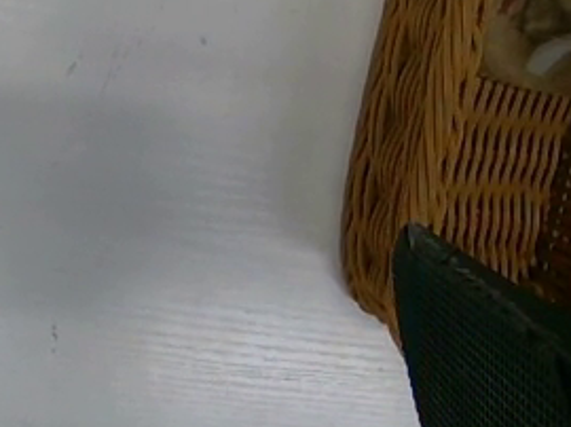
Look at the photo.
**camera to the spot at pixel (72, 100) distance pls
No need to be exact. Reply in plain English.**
The spot at pixel (72, 100) lies at roughly 292 mm from the camera.

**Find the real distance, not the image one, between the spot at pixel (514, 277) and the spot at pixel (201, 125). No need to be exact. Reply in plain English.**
The distance from the spot at pixel (514, 277) to the spot at pixel (201, 125) is 162 mm.

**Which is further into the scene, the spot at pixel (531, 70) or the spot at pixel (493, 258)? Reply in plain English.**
When the spot at pixel (531, 70) and the spot at pixel (493, 258) are compared by camera distance, the farther is the spot at pixel (493, 258).

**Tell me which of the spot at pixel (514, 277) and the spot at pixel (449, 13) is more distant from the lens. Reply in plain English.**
Seen from the camera, of the spot at pixel (514, 277) and the spot at pixel (449, 13) the further one is the spot at pixel (514, 277).

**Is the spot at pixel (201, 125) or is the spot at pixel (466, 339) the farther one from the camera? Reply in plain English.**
Out of the spot at pixel (201, 125) and the spot at pixel (466, 339), the one further from the camera is the spot at pixel (201, 125).

